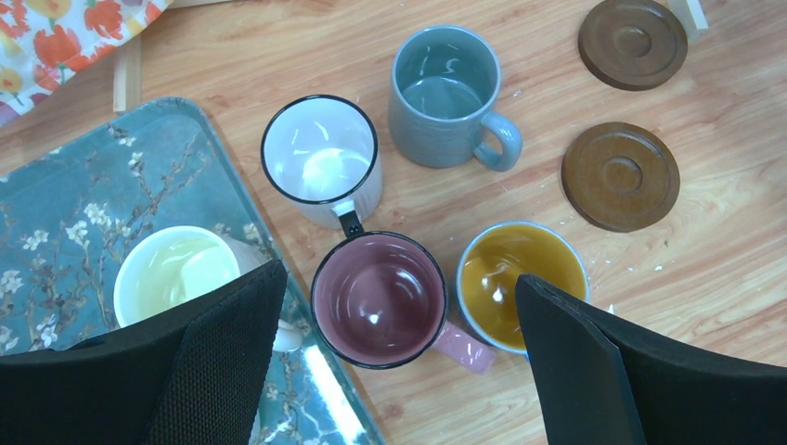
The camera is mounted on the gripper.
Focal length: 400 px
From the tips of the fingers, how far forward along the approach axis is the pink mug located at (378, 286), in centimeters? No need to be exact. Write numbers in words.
eleven centimetres

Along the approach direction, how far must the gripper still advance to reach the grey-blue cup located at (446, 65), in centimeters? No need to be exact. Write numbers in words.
twenty-nine centimetres

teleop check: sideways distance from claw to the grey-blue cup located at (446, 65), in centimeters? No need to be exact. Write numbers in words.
four centimetres to the right

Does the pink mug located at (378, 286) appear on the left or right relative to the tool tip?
left

